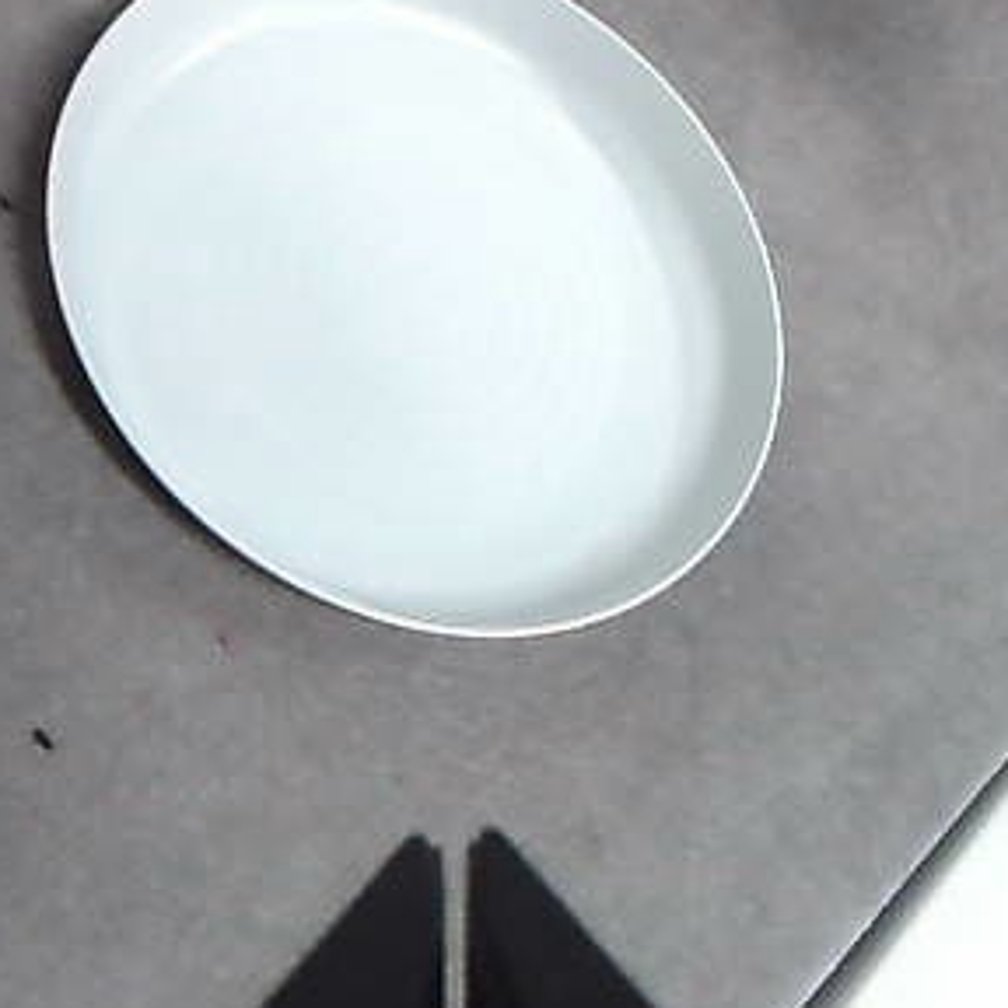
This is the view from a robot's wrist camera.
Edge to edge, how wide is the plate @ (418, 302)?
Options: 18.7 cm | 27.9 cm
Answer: 18.7 cm
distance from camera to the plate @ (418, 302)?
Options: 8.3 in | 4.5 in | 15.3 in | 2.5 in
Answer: 15.3 in
